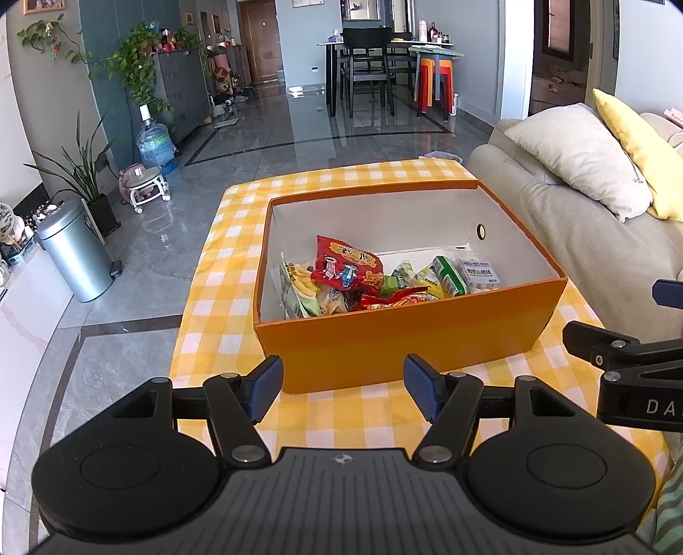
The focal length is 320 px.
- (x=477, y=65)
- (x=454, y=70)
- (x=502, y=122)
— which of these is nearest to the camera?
(x=502, y=122)

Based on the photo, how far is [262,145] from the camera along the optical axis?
221.0 centimetres

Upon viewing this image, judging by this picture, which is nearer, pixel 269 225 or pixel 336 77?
pixel 269 225

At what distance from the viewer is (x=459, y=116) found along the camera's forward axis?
8.271ft

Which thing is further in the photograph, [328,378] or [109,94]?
[109,94]

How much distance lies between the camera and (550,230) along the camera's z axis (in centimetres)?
61.0

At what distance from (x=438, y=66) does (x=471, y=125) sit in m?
0.594

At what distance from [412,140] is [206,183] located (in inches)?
56.36

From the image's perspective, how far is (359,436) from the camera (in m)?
0.282

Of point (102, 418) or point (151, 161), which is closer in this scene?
point (102, 418)

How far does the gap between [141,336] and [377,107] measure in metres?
2.932

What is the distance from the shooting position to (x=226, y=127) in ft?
9.318

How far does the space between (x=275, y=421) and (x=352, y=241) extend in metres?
0.267

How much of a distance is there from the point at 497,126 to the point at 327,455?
1103 mm

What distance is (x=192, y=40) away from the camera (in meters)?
2.440

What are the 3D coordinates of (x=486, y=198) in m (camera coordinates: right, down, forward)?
(0.196, -0.120, 0.395)

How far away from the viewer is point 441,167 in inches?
27.75

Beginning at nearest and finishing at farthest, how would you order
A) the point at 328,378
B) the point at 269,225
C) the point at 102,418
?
the point at 102,418, the point at 328,378, the point at 269,225

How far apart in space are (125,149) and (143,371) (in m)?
2.027

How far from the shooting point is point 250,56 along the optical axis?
14.611 ft

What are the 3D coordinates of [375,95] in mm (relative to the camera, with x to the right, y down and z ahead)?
(365, -2218, 3235)

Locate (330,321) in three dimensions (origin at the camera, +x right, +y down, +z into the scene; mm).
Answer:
(-10, 27, 245)

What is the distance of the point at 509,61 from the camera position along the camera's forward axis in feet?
5.321
